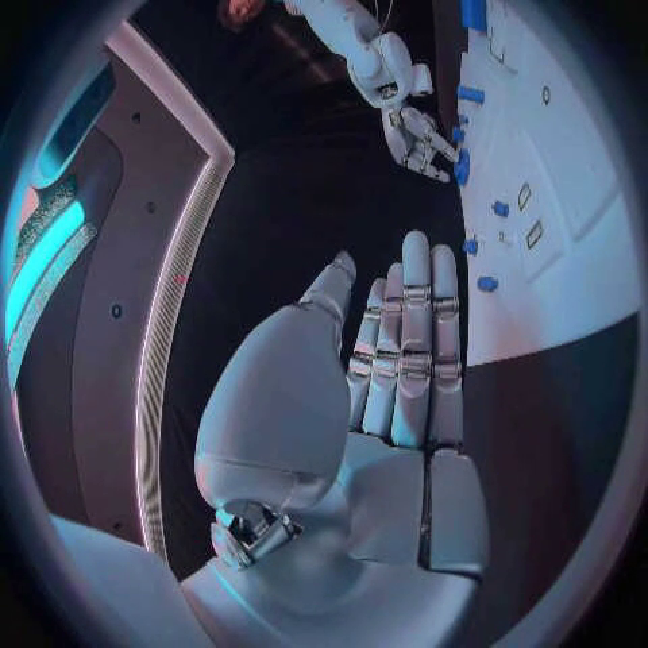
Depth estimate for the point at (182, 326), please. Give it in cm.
94.9
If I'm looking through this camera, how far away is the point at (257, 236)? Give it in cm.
91.4
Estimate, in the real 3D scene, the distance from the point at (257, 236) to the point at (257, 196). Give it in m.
0.290
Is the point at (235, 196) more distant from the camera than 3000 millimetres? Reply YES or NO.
NO
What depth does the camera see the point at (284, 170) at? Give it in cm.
98.9
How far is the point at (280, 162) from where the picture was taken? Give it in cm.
102.6
